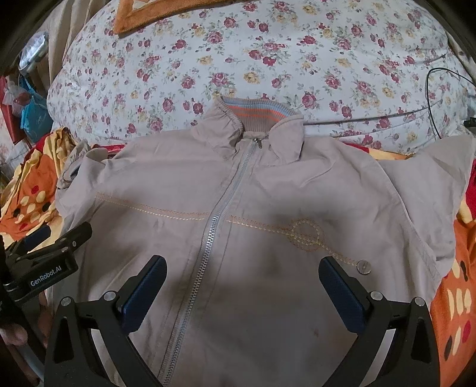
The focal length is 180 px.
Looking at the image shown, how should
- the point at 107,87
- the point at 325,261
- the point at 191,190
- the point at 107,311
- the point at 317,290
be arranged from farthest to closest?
1. the point at 107,87
2. the point at 191,190
3. the point at 317,290
4. the point at 325,261
5. the point at 107,311

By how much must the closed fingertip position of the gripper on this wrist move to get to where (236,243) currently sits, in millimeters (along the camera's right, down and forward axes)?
(-5, 0, 34)

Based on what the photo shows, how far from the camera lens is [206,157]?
25.7cm

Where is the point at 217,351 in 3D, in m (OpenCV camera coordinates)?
(-0.017, 0.105, 0.098)

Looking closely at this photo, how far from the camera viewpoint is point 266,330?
110mm

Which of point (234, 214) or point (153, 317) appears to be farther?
point (234, 214)

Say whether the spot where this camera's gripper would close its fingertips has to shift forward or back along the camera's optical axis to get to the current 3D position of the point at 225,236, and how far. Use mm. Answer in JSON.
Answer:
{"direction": "forward", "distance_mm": 39}

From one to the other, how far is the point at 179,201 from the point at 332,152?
20.8cm

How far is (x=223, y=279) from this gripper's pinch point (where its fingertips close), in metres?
0.033

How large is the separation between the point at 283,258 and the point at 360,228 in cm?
8.8

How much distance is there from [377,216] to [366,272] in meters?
0.067

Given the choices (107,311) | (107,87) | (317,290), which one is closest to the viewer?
(107,311)

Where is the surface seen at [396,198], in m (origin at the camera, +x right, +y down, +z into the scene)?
(0.170, -0.006, 0.148)

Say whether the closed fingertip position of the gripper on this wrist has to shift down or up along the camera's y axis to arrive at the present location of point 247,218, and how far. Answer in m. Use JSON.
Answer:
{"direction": "up", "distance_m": 0.022}

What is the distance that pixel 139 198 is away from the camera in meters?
0.209

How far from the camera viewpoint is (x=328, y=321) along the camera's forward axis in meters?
0.106

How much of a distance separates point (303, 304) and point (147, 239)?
160 millimetres

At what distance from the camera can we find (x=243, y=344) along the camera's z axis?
0.335ft

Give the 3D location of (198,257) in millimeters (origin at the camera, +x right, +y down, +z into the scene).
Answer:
(-38, 48, 156)

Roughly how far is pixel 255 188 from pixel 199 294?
131 mm

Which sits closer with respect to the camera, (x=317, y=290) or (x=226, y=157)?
(x=317, y=290)

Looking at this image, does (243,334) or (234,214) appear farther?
(234,214)

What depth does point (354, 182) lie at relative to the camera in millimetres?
192

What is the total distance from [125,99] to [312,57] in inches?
16.06

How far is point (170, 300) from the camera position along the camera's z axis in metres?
0.127

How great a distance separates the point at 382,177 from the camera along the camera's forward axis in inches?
6.78

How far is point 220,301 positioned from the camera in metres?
0.128
